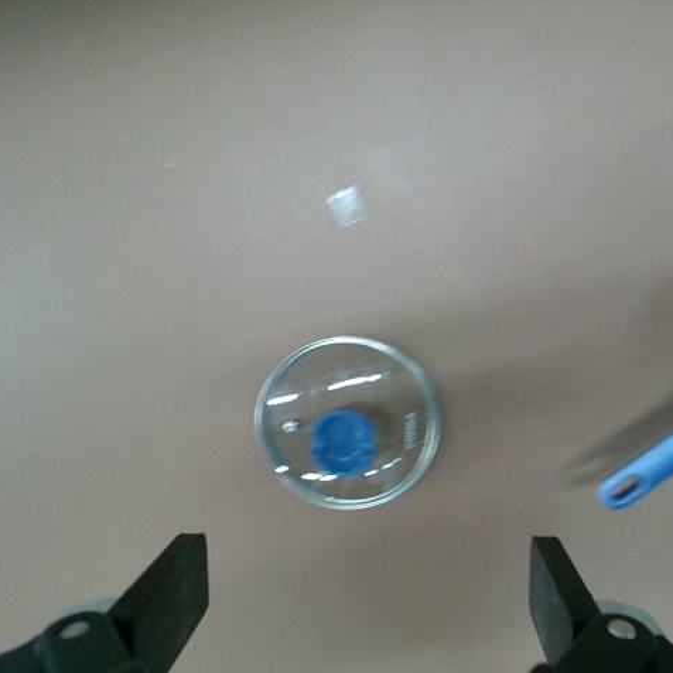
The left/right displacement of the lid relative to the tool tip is 0.041 metres to the left.
